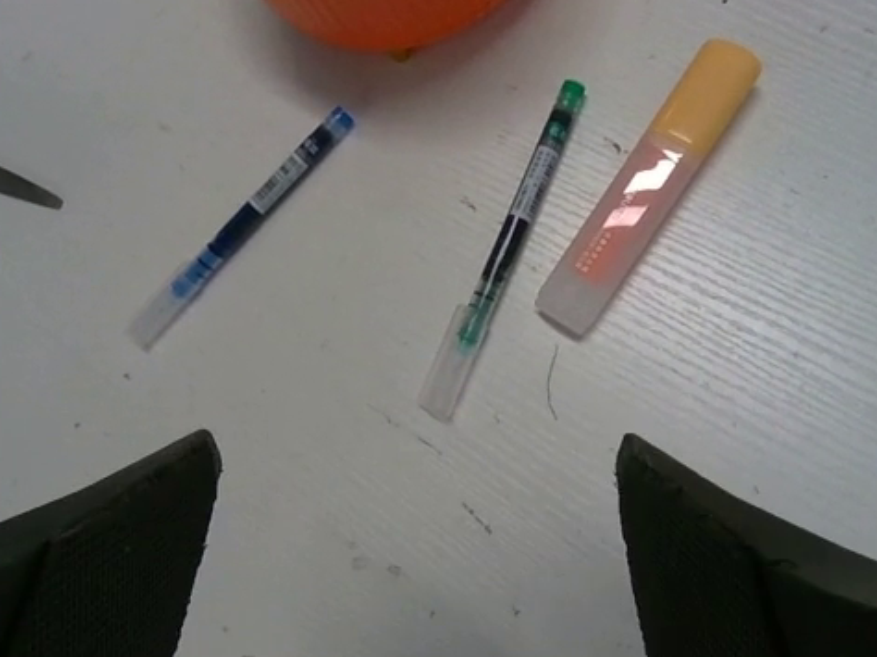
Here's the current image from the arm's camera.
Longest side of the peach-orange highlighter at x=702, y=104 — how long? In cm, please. 11.8 centimeters
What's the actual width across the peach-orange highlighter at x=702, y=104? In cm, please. 2.4 centimeters
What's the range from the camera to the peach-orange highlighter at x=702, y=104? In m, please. 0.259 meters
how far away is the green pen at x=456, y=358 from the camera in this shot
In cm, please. 29.0 centimeters
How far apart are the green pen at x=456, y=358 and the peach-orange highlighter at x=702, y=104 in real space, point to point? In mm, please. 130 millimeters
